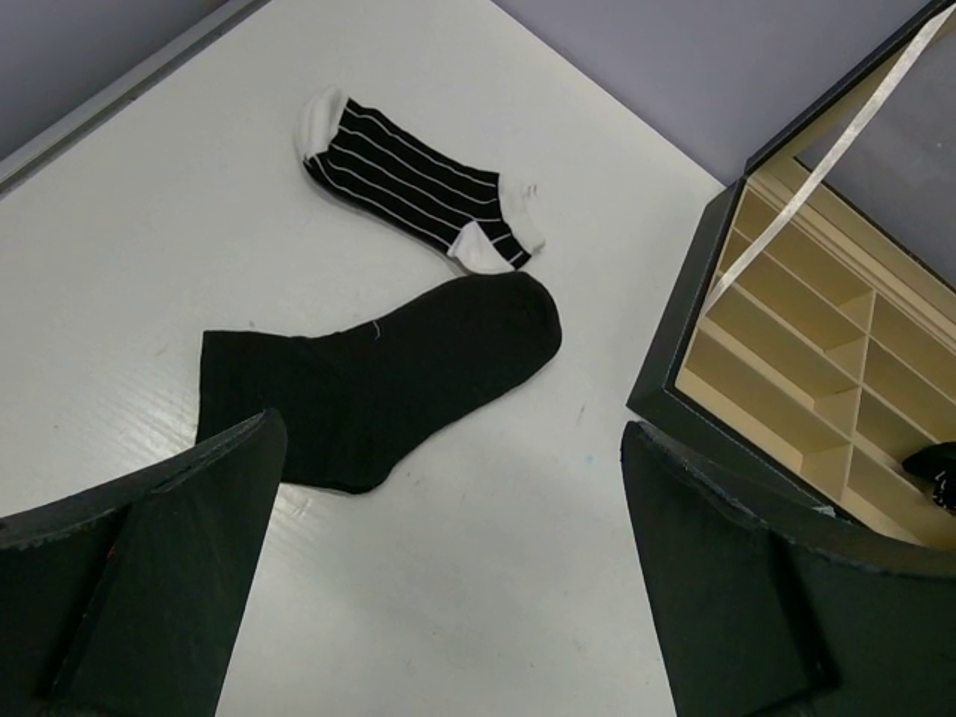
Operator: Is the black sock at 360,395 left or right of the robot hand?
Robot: Left.
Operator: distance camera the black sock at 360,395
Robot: About 36.1 cm.
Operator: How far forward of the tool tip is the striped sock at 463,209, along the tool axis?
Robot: About 28.5 cm.
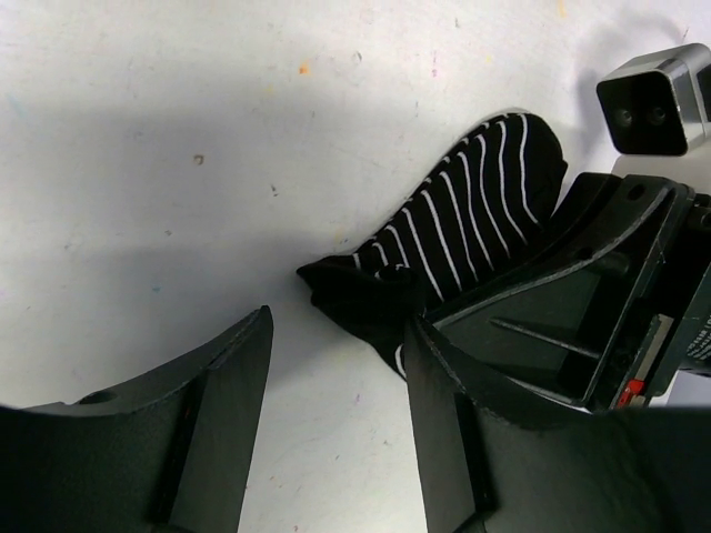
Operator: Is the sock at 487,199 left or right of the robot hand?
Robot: Right.
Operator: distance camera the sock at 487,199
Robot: About 20.0 cm.
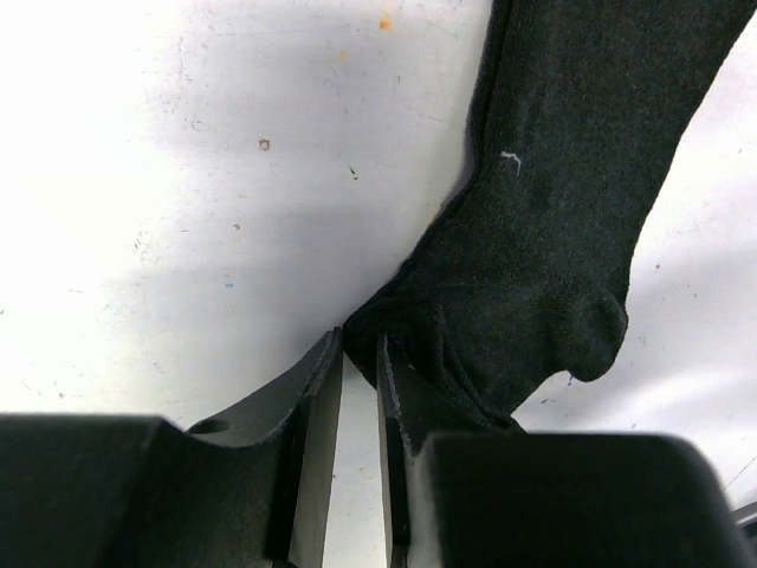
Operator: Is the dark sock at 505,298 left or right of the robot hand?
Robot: Right.
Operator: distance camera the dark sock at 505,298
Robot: About 16.0 cm.
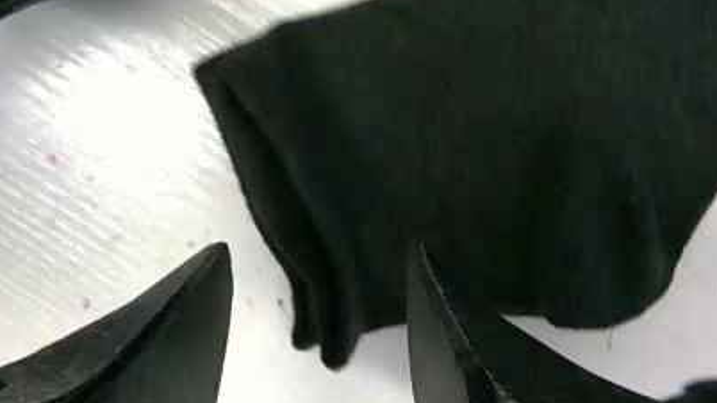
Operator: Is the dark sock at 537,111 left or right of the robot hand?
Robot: Right.
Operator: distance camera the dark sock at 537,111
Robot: About 17.3 cm.
